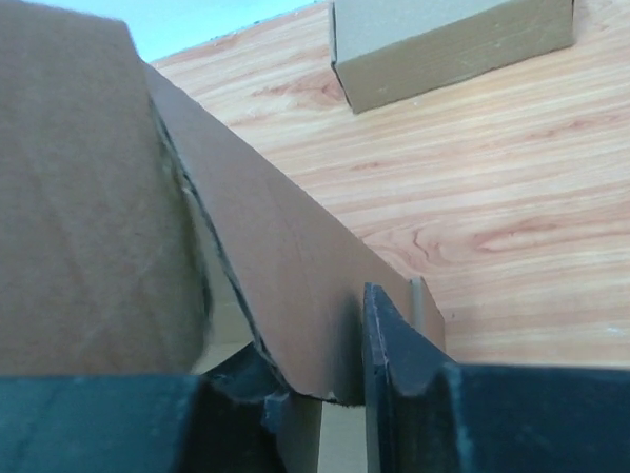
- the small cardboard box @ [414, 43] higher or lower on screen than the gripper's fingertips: higher
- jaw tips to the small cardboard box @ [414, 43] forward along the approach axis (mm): 257
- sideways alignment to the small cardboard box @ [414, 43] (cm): 5.9 to the right
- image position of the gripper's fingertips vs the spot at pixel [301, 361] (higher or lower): higher
